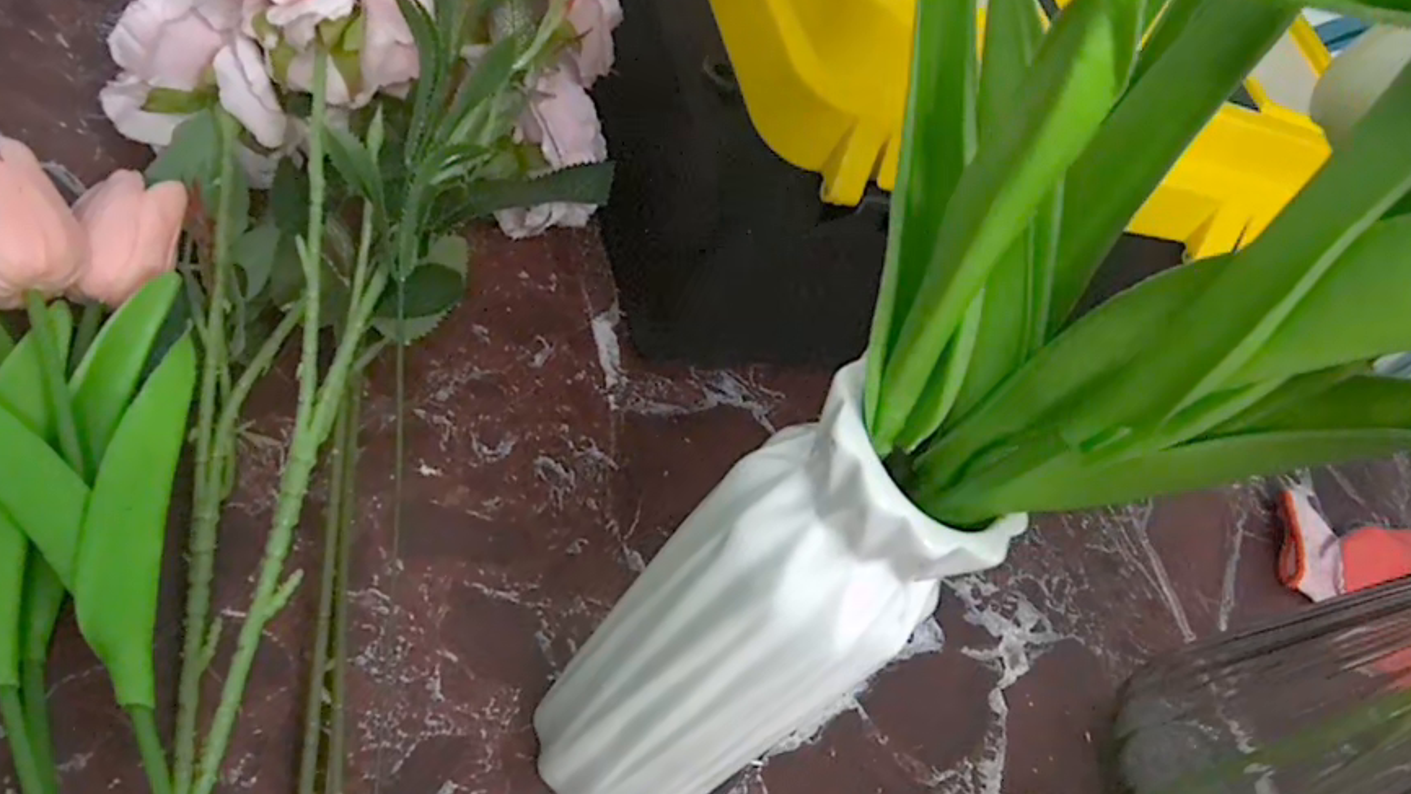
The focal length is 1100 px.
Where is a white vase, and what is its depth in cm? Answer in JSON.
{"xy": [784, 597], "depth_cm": 25.0}
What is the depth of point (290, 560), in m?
0.35
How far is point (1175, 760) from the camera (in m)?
0.45
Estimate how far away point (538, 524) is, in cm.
40.7
